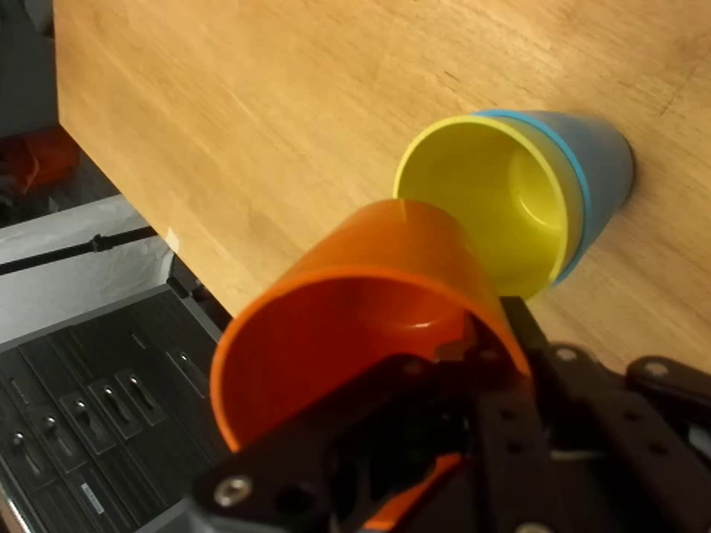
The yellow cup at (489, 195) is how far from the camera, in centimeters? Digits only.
26.8
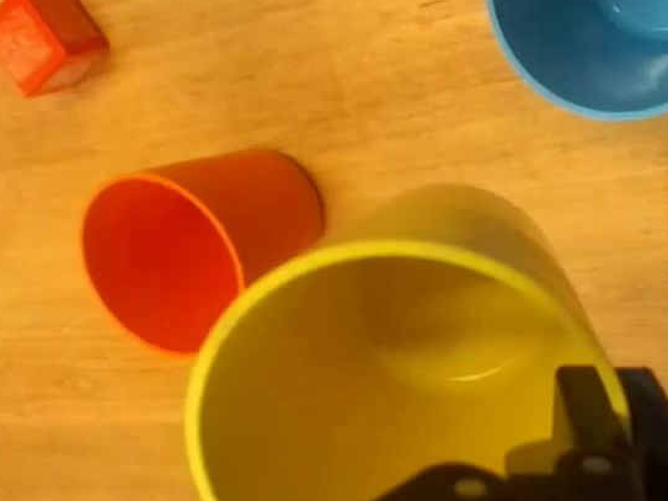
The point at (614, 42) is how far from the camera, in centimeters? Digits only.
31.4
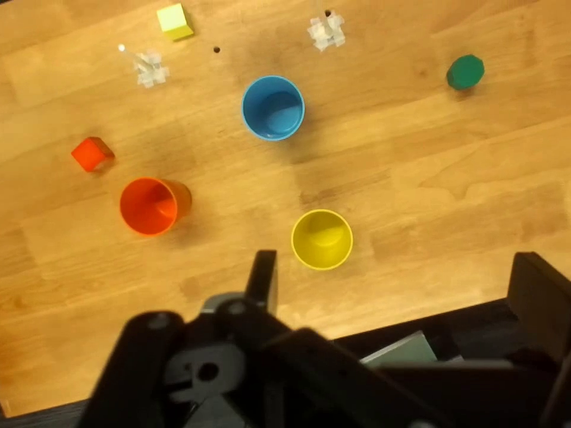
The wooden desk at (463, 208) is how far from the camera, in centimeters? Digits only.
59.9
